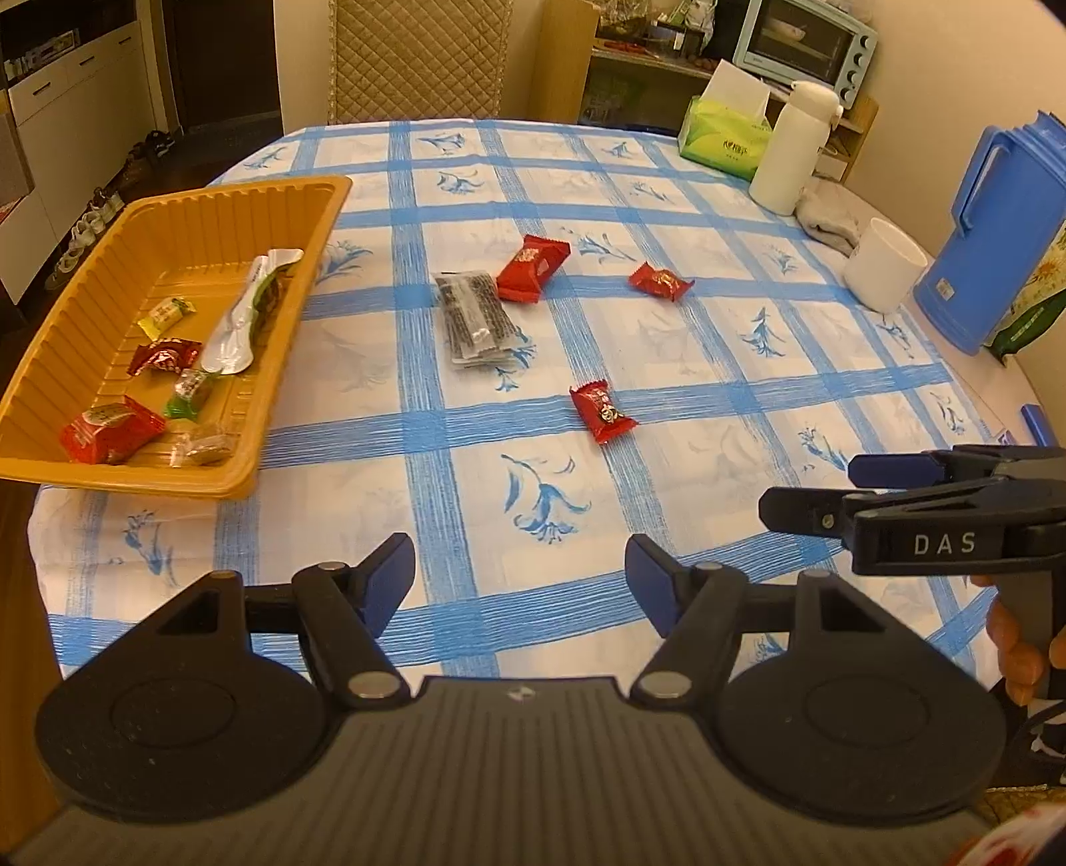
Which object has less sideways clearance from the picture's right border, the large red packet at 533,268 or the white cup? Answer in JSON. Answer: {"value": "the white cup"}
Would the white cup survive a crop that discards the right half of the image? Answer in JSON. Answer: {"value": "no"}
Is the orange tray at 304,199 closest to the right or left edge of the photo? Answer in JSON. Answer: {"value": "left"}
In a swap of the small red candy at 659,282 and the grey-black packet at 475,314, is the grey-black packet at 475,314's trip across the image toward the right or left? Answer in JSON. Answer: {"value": "right"}
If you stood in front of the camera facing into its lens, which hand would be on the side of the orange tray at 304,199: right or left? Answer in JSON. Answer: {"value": "right"}
